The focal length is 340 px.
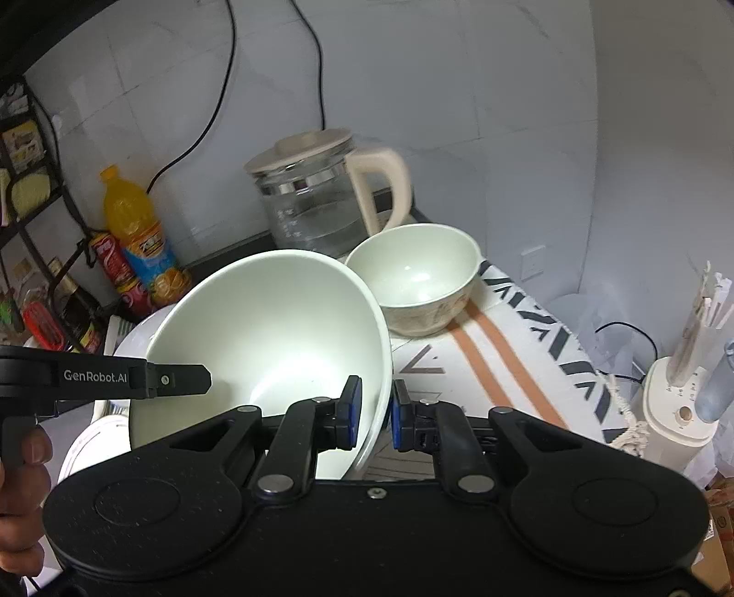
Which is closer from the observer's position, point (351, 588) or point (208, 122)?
point (351, 588)

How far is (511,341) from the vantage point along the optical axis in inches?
13.52

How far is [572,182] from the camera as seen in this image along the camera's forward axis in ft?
2.432

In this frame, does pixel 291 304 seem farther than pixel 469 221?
No

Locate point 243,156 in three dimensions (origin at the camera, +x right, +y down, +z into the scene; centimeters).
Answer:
(-21.8, -24.1, 49.7)

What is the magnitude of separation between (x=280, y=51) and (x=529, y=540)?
1.936ft

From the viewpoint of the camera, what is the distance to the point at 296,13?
1.233 feet

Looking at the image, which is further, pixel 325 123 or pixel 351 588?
pixel 325 123

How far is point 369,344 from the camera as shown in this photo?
0.161 metres

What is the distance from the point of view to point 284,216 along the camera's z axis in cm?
40.4

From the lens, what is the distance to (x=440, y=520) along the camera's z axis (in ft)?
0.157

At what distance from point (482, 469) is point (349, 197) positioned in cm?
39.2

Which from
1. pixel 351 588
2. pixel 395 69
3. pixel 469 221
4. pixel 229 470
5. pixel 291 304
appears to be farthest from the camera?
pixel 469 221

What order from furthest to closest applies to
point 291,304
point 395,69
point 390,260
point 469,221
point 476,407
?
point 469,221 > point 395,69 > point 390,260 > point 476,407 > point 291,304

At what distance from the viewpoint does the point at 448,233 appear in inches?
15.84

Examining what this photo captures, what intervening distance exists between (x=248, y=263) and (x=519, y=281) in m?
0.843

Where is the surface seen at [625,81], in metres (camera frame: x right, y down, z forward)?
(0.573, -0.509, 0.500)

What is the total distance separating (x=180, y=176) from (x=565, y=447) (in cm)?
60.5

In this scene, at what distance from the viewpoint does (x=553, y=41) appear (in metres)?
0.499

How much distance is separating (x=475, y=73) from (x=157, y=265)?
0.654 metres

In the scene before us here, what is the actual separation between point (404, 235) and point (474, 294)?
11.5 cm

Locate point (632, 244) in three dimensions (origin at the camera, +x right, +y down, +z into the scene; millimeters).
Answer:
(685, -155, 719)

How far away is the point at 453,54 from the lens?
1.595 feet
